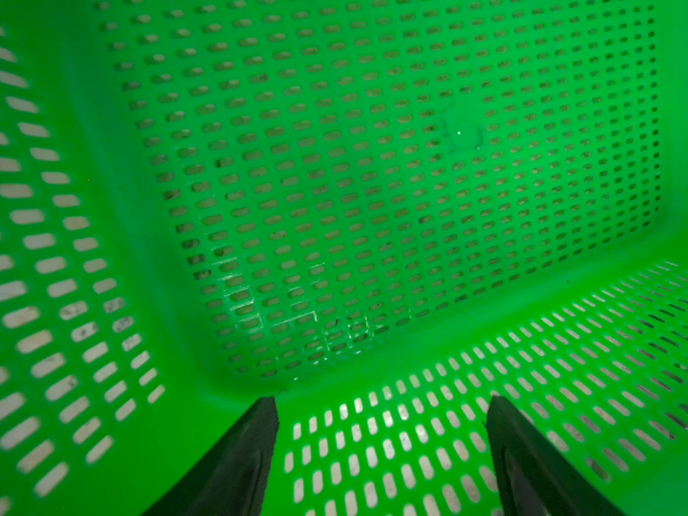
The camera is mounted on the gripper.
Along the gripper's pointing direction, the green basket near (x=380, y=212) lies ahead of the fingertips by 10.8 cm.
In the plane perpendicular to the gripper's axis, the tool must move to align with the green basket by 0.2 cm left and 2.8 cm up.
